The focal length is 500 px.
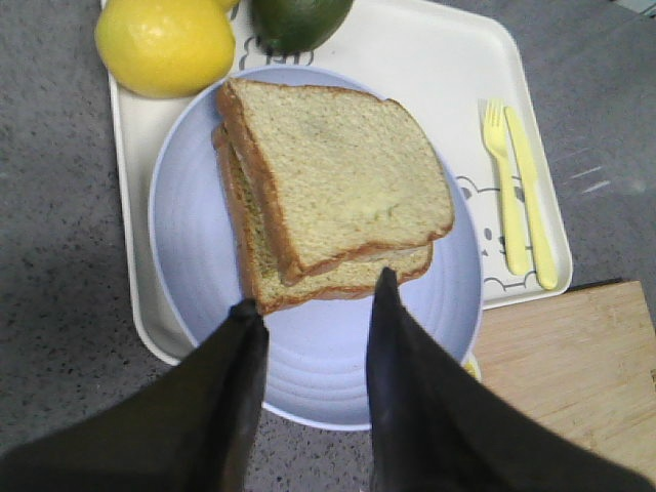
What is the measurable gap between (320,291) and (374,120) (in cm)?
11.1

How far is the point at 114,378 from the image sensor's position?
0.830ft

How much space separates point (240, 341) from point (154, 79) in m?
0.208

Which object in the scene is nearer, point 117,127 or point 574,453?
point 574,453

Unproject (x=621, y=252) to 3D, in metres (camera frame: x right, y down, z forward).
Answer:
(0.303, 0.030, 0.526)

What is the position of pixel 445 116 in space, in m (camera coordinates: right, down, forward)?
(0.100, -0.092, 0.432)

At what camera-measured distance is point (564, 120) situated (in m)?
0.537

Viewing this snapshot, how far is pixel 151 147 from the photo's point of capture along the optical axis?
11.43 inches

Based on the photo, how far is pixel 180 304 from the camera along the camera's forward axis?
0.795ft

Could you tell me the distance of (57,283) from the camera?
251 millimetres

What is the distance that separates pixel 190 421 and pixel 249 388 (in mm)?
33

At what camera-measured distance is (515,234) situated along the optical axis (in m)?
0.430

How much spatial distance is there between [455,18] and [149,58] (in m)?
0.314

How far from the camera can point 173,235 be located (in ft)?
0.838

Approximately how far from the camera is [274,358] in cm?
28.0

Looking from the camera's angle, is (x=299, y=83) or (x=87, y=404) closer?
(x=87, y=404)

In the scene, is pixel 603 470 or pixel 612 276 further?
pixel 612 276
